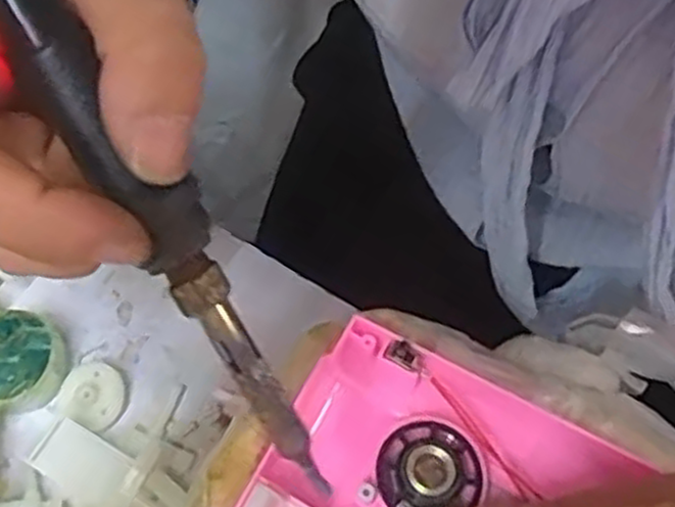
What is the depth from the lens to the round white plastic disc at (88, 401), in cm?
26.5
